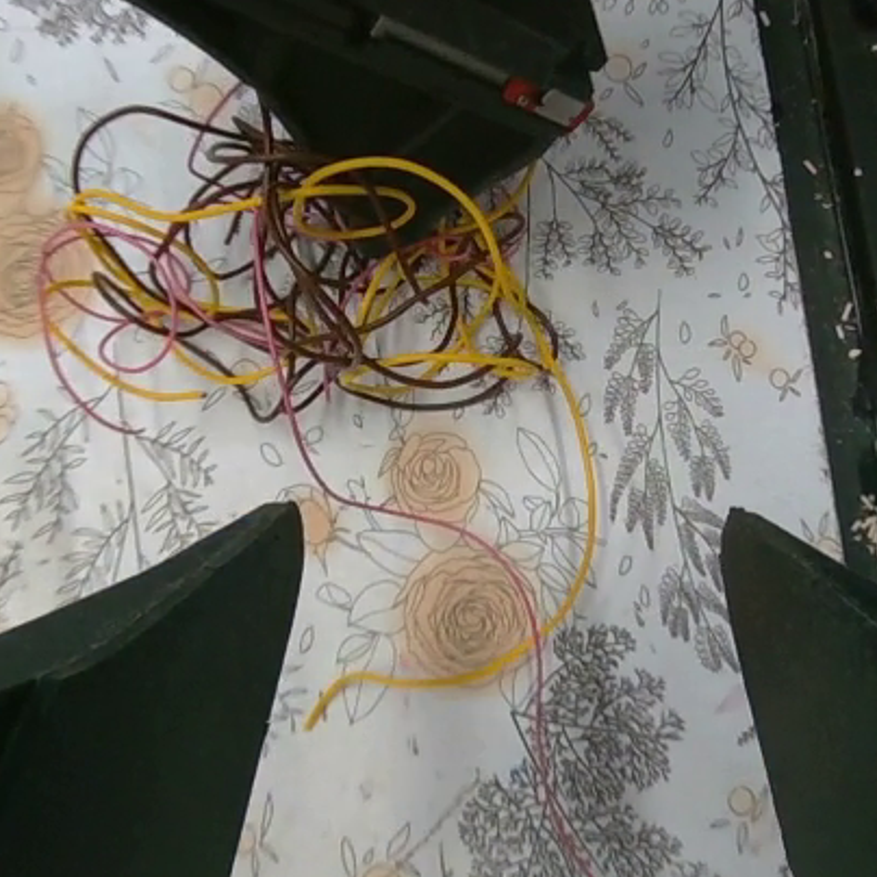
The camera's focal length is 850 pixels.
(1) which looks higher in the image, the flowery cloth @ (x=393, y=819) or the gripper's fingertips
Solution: The gripper's fingertips
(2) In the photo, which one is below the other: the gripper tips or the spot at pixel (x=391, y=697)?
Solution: The spot at pixel (x=391, y=697)
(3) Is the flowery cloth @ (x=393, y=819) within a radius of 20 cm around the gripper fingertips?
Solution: Yes
